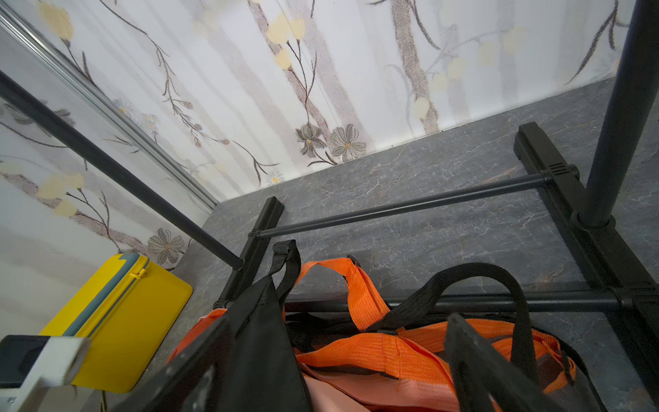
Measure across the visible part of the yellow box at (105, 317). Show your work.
Actual size: about 20.1 cm
Opposite edges: (73, 296), (155, 350)
Size in the image = sqrt((155 - 73)^2 + (350 - 296)^2) = 98 px
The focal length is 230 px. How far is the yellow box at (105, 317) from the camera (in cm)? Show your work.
Depth = focal length * actual size / size in the image = 230 * 20.1 / 98 = 47.2 cm
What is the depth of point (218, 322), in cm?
8.7
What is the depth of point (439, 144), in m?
0.516
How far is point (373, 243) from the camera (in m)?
0.421
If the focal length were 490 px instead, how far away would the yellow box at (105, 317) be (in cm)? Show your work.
Depth = focal length * actual size / size in the image = 490 * 20.1 / 98 = 100.5 cm
